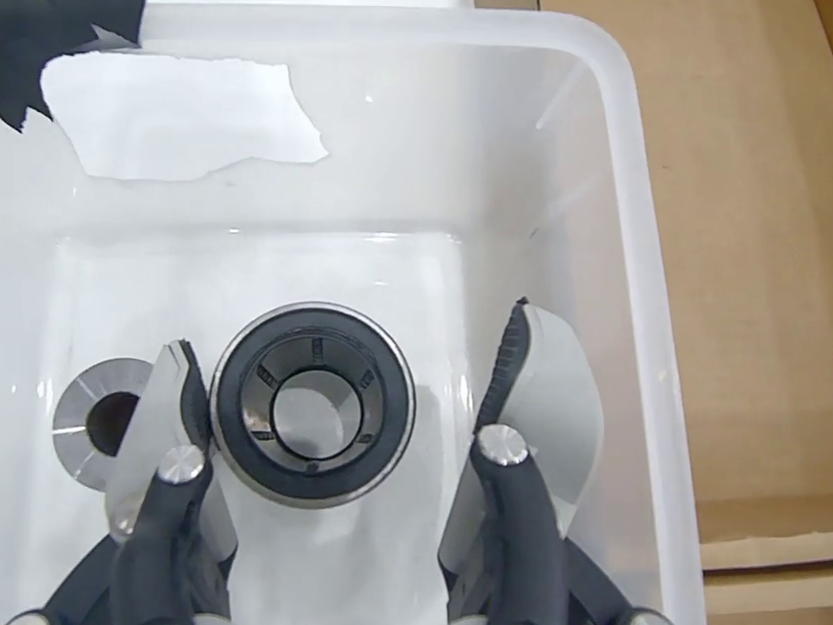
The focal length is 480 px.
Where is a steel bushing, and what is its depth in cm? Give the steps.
Pixel: (101, 428)
Edges: (69, 473), (116, 357)
Apparent size = √((116 - 69)² + (473 - 357)²) = 125 px
True size ≈ 3.4 cm
Distance = focal length × true size / apparent size = 480 × 3.4 / 125 = 13.1 cm
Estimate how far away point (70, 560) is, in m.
0.172
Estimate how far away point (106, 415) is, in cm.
13.8
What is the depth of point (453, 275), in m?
0.202
